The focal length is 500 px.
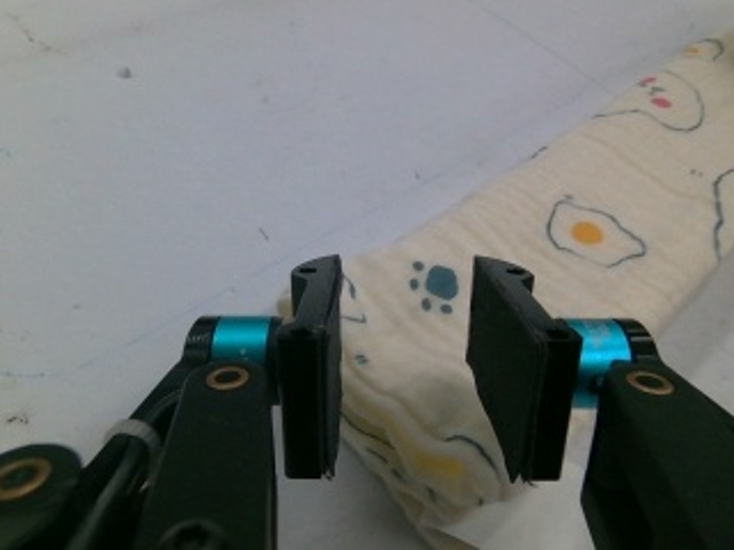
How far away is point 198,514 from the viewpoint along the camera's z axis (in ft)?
0.157

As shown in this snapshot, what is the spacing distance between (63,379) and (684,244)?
0.186 meters

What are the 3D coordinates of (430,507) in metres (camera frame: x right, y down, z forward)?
(0.014, 0.051, 0.109)

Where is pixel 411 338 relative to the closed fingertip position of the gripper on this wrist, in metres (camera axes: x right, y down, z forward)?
(0.004, 0.008, 0.012)

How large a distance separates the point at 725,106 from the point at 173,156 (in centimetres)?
23.6

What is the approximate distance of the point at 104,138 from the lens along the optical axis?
0.181 meters

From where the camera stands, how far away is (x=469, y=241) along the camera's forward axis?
0.494 feet

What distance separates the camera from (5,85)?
18.9cm

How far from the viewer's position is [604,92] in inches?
9.88

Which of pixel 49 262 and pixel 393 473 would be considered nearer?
pixel 393 473

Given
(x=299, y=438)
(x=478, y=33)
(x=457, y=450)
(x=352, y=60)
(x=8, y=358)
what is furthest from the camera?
(x=478, y=33)

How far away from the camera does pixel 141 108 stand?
7.58 inches

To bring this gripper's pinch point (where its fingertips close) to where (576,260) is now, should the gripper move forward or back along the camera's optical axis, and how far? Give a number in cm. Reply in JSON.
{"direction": "forward", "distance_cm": 3.5}

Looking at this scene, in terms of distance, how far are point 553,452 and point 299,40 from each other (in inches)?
8.72

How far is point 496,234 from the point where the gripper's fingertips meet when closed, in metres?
0.055

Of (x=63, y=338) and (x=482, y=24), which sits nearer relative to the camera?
(x=63, y=338)

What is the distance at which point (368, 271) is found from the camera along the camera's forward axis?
13.8 cm

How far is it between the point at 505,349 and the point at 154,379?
0.316ft

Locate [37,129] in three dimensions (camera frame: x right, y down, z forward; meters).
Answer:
(-0.120, -0.053, 0.179)

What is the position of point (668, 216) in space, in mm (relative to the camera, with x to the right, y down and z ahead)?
(100, -19, 165)

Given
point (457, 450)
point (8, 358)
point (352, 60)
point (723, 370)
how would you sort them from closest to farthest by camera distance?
point (457, 450), point (8, 358), point (723, 370), point (352, 60)

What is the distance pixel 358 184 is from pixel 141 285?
84mm

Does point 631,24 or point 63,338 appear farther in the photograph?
point 631,24

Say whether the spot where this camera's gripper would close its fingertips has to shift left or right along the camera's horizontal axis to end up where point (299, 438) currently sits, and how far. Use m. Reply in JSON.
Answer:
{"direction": "left", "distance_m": 0.018}

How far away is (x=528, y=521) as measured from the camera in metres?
0.128

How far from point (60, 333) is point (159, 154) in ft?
0.247

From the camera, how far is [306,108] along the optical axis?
208 mm
